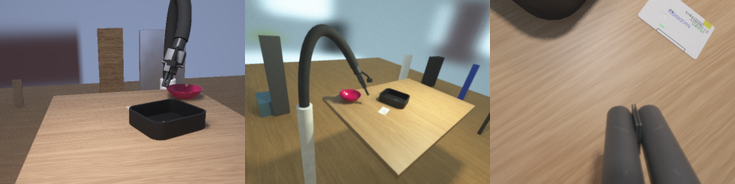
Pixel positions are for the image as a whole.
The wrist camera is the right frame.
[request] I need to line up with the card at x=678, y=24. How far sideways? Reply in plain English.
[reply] The left/right gap between the gripper fingers and the card at x=678, y=24 measures 6.5 cm to the right.
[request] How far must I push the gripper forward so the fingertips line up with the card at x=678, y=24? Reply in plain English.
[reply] Looking down the gripper's axis, the fingertips are behind the card at x=678, y=24 by 12.8 cm.
